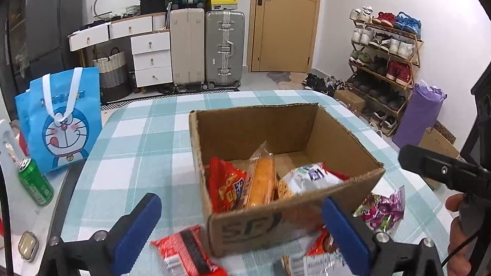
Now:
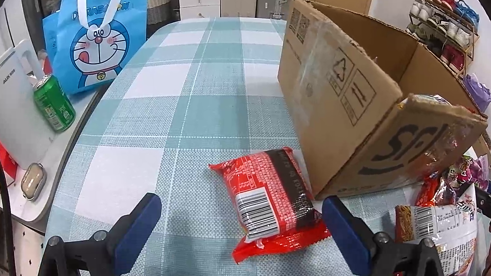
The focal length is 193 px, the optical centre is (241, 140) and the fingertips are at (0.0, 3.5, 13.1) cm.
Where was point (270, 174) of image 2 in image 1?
[181, 246]
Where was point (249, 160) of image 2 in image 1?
[169, 239]
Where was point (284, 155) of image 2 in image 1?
[189, 233]
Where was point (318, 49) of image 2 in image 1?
[197, 163]
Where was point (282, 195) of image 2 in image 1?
[188, 258]
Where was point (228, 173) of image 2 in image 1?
[160, 246]
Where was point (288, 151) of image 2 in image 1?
[195, 229]
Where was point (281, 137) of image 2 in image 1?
[196, 216]
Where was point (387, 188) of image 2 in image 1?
[280, 242]
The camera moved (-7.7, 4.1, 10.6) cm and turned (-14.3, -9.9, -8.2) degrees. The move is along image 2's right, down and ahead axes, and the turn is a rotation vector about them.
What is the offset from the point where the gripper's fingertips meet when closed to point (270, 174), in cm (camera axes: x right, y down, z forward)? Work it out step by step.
In image 1: (181, 246)
Lens distortion: too large to triangulate
Estimated depth: about 14.2 cm
Right of the camera = (x - centre x) * depth / focal length = (270 - 241) * 14.2 / 193 = 2.1 cm
Down from the camera = (y - centre y) * depth / focal length = (174 - 140) * 14.2 / 193 = 2.5 cm
Offset = (right, down, depth) - fingertips = (2.1, 2.5, 14.2) - (0.0, 3.5, 13.1) = (2.1, -1.0, 1.1) cm
Between the fingers? maybe
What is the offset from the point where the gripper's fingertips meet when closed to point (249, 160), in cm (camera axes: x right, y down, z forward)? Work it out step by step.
In image 1: (169, 239)
Lens distortion: too large to triangulate
Estimated depth: about 15.2 cm
Right of the camera = (x - centre x) * depth / focal length = (249 - 241) * 15.2 / 193 = 0.6 cm
Down from the camera = (y - centre y) * depth / focal length = (160 - 140) * 15.2 / 193 = 1.6 cm
Offset = (right, down, depth) - fingertips = (0.6, 1.6, 15.2) - (0.0, 3.5, 13.1) = (0.6, -1.9, 2.1) cm
Between the fingers? no
